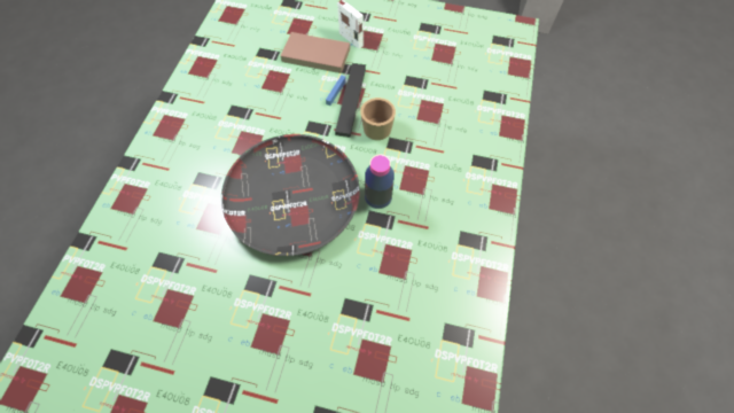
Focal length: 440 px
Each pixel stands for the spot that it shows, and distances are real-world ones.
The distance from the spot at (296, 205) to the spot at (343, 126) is 17.9 centimetres.
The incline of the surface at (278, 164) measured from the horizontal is 1 degree.
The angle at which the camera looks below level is 63 degrees.
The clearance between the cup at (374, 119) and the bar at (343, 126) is 1.9 centimetres.
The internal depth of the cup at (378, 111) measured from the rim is 4.6 centimetres.
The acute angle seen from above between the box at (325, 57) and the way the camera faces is 76 degrees.
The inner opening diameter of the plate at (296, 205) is 22.6 centimetres.
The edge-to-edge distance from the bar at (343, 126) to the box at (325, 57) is 1.7 centimetres.
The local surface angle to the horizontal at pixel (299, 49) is 0 degrees.
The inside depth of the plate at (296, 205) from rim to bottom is 2.2 centimetres.
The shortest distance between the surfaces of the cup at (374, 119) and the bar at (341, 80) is 7.7 centimetres.
